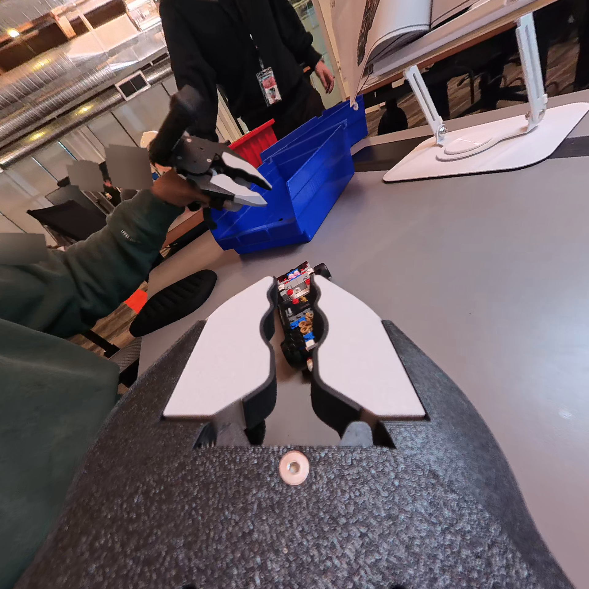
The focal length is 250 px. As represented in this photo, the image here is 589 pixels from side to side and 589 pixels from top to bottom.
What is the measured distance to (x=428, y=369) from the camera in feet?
0.246

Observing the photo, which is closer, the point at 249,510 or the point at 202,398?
the point at 249,510

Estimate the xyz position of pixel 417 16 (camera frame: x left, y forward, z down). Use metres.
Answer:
(-0.139, 0.279, -0.313)

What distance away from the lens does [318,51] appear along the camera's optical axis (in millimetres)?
4541

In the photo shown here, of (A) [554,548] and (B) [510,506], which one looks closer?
(B) [510,506]

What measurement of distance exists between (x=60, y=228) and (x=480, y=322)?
1.231 meters

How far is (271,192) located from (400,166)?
0.986 ft

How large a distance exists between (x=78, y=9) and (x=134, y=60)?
3.319 feet

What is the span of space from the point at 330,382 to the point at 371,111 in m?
5.662

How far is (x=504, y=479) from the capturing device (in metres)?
0.051

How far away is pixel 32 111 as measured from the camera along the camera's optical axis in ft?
12.893

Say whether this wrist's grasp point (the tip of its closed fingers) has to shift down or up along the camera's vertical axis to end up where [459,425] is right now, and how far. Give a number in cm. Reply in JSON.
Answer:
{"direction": "down", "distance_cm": 4.0}

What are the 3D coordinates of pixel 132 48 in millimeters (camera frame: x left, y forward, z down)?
(2698, 4128, -4102)

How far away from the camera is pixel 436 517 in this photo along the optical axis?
0.043 metres

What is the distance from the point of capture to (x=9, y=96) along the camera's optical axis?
142.06 inches

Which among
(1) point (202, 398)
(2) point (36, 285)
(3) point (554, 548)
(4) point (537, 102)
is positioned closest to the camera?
(1) point (202, 398)

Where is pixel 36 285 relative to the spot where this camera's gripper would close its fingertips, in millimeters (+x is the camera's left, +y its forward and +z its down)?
(380, 219, -5)

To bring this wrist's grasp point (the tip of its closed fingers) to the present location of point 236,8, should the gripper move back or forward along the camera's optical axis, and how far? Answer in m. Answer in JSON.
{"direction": "forward", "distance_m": 0.738}

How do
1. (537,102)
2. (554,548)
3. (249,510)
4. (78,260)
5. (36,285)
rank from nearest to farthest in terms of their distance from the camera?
(249,510) < (554,548) < (537,102) < (36,285) < (78,260)

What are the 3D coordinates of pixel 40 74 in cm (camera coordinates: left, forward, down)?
(373.2, 363.7, -324.4)

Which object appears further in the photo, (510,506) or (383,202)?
(383,202)

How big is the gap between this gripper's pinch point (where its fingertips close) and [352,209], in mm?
331

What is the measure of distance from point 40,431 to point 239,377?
28.3cm

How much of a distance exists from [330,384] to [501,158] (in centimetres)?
41.7

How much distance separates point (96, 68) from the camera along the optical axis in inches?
157.98

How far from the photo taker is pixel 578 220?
20.9 centimetres

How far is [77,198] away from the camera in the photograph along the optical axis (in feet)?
13.759
